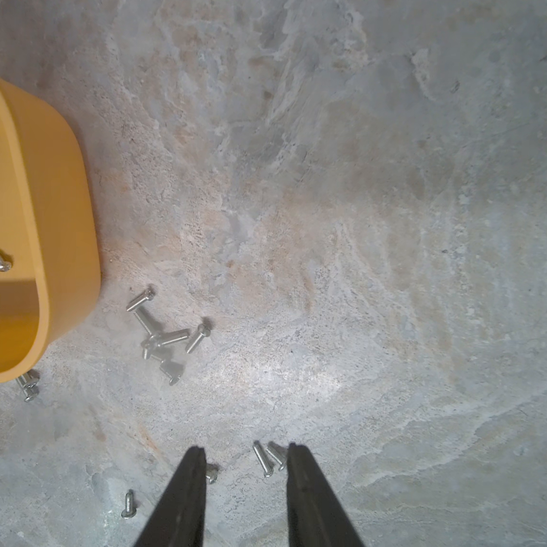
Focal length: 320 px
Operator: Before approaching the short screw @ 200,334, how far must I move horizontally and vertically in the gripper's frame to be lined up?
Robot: left: 3.3 cm, down: 4.3 cm
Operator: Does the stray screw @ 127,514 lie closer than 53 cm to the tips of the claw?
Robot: yes
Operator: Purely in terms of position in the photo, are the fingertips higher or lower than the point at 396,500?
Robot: higher
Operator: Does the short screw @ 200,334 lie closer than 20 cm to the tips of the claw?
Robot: yes
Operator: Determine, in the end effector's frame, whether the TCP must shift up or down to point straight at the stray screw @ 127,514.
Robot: down
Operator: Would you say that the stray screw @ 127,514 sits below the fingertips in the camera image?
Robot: yes
